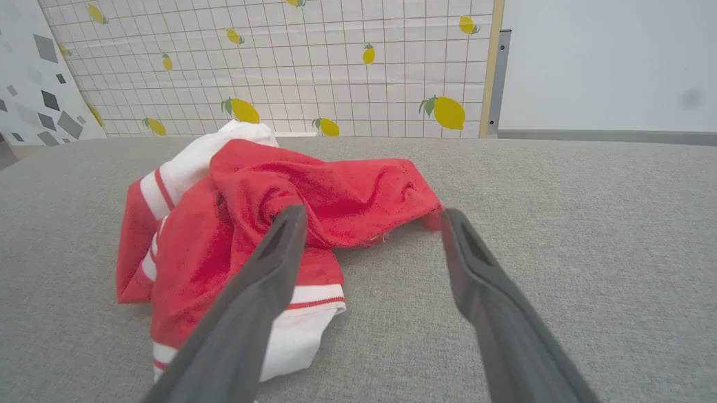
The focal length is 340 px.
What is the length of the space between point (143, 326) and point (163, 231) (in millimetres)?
70

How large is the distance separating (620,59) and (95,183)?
117.8 cm

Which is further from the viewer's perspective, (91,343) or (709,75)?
(709,75)

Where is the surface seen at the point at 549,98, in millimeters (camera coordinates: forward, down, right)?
(975, -304, 564)

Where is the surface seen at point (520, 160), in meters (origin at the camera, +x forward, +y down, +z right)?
(0.351, -0.043, 0.169)

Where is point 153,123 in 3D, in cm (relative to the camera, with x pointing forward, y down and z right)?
(110.5, -25.7, -67.4)

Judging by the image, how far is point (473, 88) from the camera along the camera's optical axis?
82.9 cm

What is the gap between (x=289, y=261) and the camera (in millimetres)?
90

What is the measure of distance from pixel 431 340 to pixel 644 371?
0.11 metres

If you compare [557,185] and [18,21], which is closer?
[557,185]

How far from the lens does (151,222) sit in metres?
0.22

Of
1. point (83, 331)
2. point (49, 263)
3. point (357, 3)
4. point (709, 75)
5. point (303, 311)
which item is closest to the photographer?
point (303, 311)

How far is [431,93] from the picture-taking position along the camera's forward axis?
859 millimetres

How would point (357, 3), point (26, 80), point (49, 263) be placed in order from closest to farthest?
point (49, 263), point (357, 3), point (26, 80)

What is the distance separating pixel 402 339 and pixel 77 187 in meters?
0.39

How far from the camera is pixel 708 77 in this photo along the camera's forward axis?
853 millimetres

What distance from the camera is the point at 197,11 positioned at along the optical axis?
853 mm

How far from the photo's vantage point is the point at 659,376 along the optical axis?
0.546ft

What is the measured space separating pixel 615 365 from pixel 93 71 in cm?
137.9

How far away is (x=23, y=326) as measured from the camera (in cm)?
22.4

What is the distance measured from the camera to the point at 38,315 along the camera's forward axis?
0.756 ft

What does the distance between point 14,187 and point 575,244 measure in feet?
1.94

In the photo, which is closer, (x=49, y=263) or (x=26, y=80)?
(x=49, y=263)
